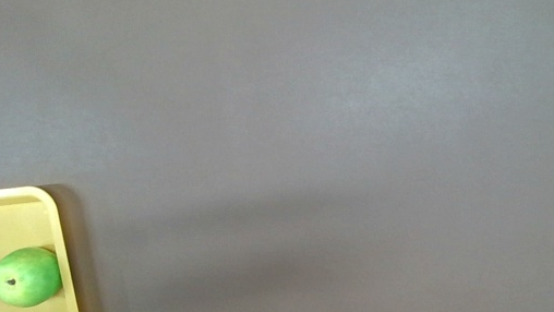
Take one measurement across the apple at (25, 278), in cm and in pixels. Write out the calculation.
True span ≈ 7.6 cm
Opposite edges: (18, 250), (32, 305)
Span in the image = sqrt((32 - 18)^2 + (305 - 250)^2) = 57 px
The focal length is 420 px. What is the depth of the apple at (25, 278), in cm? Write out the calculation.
Distance = focal length * true span / span in the image = 420 * 7.6 / 57 = 56.0 cm
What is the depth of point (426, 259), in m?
0.578
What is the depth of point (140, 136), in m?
0.572
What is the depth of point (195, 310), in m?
0.611
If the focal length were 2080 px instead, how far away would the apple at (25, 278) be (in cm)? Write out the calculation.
Distance = focal length * true span / span in the image = 2080 * 7.6 / 57 = 277.3 cm
